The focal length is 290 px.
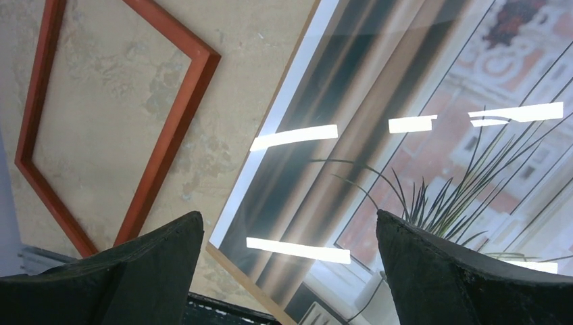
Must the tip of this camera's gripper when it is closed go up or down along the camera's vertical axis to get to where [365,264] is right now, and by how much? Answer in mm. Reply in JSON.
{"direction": "down", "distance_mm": 68}

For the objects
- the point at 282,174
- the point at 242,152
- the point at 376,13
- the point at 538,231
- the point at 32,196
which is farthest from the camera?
the point at 32,196

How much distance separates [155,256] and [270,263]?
0.253 meters

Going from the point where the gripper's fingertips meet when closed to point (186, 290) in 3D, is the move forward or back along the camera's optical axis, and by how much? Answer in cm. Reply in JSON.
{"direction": "back", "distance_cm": 2.6}

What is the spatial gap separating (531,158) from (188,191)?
1.199 feet

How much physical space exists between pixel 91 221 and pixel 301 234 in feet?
1.376

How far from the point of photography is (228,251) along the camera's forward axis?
0.361 meters

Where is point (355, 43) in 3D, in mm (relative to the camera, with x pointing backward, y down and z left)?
(-264, -111, -57)

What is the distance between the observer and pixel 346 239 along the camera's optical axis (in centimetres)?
28.8

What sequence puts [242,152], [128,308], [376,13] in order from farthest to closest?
[242,152]
[376,13]
[128,308]

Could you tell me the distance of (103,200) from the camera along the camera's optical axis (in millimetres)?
488

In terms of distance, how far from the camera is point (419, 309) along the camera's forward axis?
96 mm

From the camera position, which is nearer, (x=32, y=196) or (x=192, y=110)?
(x=192, y=110)

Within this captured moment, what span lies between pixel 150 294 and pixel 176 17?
36.2cm

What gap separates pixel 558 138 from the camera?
0.207 m

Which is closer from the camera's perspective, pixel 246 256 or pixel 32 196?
pixel 246 256

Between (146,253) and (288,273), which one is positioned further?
(288,273)

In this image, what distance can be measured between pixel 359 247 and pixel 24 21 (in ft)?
2.252

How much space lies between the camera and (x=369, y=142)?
0.881 feet

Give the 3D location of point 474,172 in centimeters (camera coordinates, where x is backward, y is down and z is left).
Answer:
(-23.3, 0.5, -14.6)

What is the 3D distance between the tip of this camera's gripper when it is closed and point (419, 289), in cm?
6.9

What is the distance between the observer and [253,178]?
0.333m

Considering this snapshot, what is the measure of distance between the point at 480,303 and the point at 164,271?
9.5 cm

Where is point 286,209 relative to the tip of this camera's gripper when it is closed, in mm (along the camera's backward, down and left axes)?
(-169, 20, 4)

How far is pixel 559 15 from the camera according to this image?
199 mm

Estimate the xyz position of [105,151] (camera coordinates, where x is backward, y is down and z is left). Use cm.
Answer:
(-46.6, -2.4, 30.0)

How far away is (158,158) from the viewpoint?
383 millimetres
